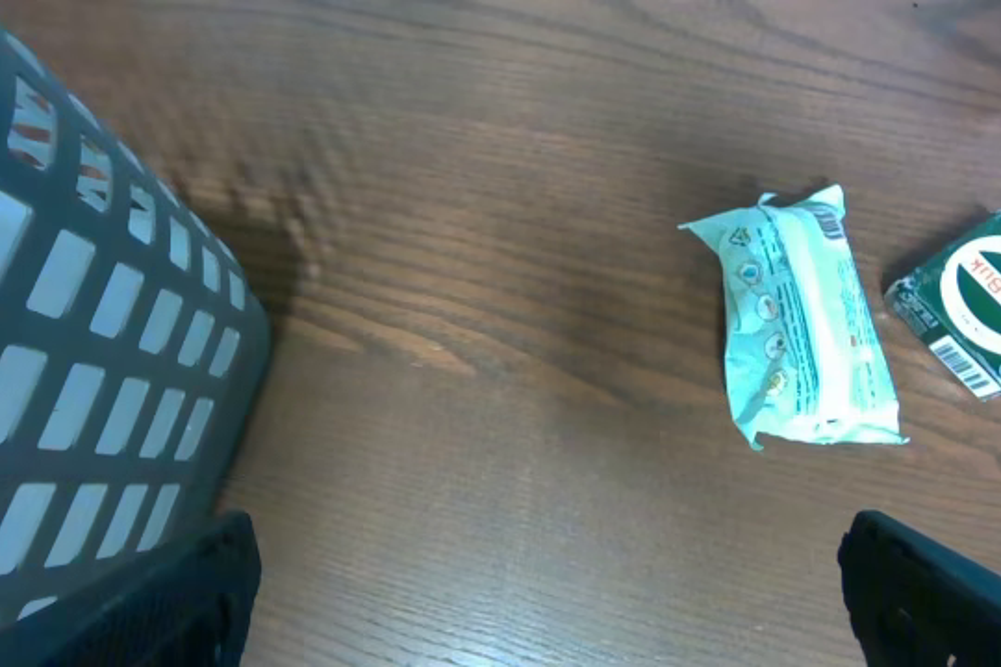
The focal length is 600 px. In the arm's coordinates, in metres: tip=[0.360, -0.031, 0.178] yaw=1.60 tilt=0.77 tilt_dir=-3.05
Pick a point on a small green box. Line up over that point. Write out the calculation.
Small green box: at (996, 304)
Going straight down, the gripper lands at: (568, 536)
Gap right in the picture ≈ 0.188 m
Gap up in the picture ≈ 0.097 m
Picture right, in the arm's axes = (cos(yaw), sin(yaw)) = (cos(1.60), sin(1.60)) = (-0.029, 1.000)
Picture up, in the arm's axes = (-sin(yaw), cos(yaw)) = (-1.000, -0.029)
Move = gap right · picture right + gap up · picture up = 0.188 · (-0.029, 1.000) + 0.097 · (-1.000, -0.029) = (-0.102, 0.185) m
New position = tip + move = (0.360, -0.031) + (-0.102, 0.185) = (0.258, 0.154) m
Distance to move = √((-0.102)² + 0.185²) = 0.211 m
Lined up to begin with (within 0.02 m)? 0.211 ≥ 0.02, so no
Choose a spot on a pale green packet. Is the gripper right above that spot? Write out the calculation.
Pale green packet: at (810, 391)
Going straight down, the gripper lands at: (568, 536)
Gap right in the picture ≈ 0.101 m
Gap up in the picture ≈ 0.057 m
Picture right, in the arm's axes = (cos(yaw), sin(yaw)) = (cos(1.60), sin(1.60)) = (-0.029, 1.000)
Picture up, in the arm's axes = (-sin(yaw), cos(yaw)) = (-1.000, -0.029)
Move = gap right · picture right + gap up · picture up = 0.101 · (-0.029, 1.000) + 0.057 · (-1.000, -0.029) = (-0.060, 0.099) m
New position = tip + move = (0.360, -0.031) + (-0.060, 0.099) = (0.300, 0.068) m
Distance to move = √((-0.060)² + 0.099²) = 0.116 m
Lined up (within 0.02 m)? 0.116 ≥ 0.02, so no
